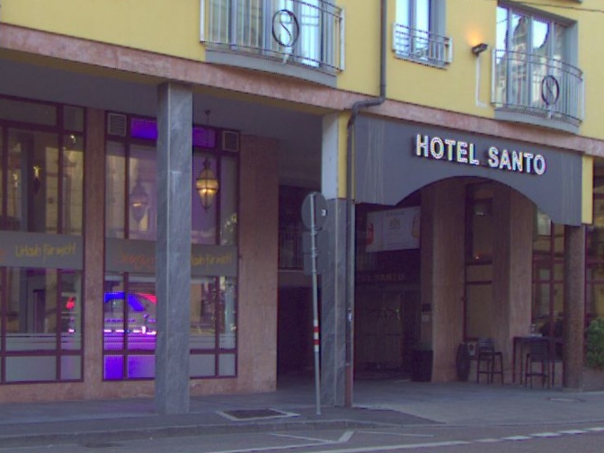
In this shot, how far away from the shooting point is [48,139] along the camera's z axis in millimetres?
18140

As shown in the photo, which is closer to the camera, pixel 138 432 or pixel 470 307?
pixel 138 432

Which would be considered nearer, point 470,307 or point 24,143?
point 24,143

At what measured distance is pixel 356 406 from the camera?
13.5m

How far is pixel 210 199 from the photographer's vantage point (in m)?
17.6

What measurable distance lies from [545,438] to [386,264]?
14.0m

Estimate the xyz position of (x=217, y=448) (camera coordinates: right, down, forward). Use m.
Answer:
(-0.79, 2.00, 8.24)

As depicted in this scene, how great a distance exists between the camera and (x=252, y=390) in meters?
13.8

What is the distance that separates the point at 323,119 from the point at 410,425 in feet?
22.2

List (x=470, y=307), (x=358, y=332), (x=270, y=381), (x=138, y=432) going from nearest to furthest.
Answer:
(x=138, y=432)
(x=270, y=381)
(x=470, y=307)
(x=358, y=332)

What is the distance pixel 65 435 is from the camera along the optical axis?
867 cm

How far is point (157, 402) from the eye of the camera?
12561 mm

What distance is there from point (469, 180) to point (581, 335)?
5037mm

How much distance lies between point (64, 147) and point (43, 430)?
9174 millimetres

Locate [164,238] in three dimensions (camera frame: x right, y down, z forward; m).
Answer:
(-2.11, 0.17, 13.57)

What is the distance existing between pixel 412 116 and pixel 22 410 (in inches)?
373

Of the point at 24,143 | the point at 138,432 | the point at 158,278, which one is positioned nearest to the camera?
the point at 138,432

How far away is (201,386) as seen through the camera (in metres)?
13.5

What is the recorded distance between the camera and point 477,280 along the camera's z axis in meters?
24.5

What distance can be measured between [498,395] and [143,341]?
20.6 feet

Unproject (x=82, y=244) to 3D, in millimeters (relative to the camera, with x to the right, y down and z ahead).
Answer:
(-3937, 268, 15584)

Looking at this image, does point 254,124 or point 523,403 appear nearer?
point 523,403

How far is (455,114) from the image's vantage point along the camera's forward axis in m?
18.2
